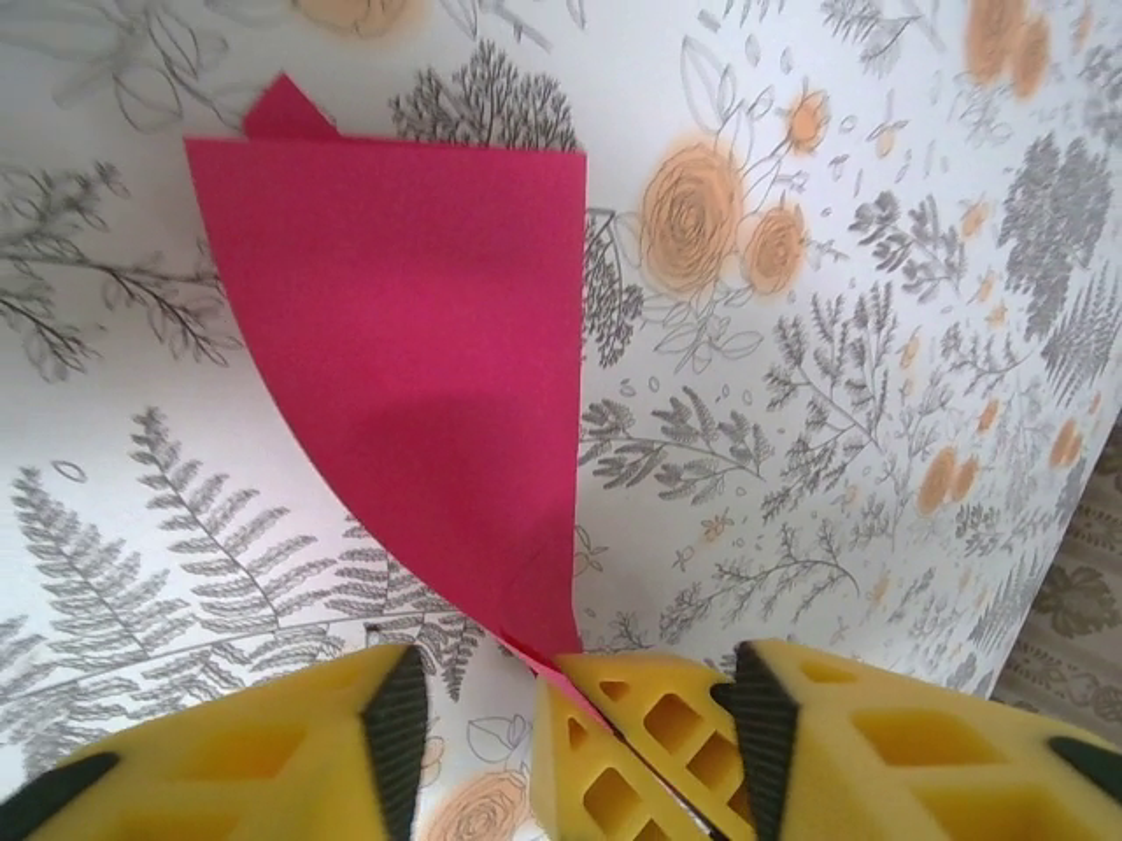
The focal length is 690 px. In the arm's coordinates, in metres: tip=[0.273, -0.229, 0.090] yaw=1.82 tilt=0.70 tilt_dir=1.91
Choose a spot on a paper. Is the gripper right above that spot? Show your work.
Paper: pixel (404, 275)
Spot straight below the gripper: (356, 482)
Error right in the image ≈ 0.014 m
Error up in the image ≈ 0.043 m
Image right, in the arm's axes = (cos(yaw), sin(yaw)) = (cos(1.82), sin(1.82)) = (-0.247, 0.969)
Image up, in the arm's axes = (-sin(yaw), cos(yaw)) = (-0.969, -0.247)
Move = error right × image right + error up × image up = 0.014 × (-0.247, 0.969) + 0.043 × (-0.969, -0.247) = (-0.045, 0.003) m
Goal = tip + move = (0.273, -0.229) + (-0.045, 0.003) = (0.228, -0.226) m
Length of the move = √((-0.045)² + 0.003²) = 0.045 m
Lined up (within 0.02 m)? 0.045 ≥ 0.02, so no
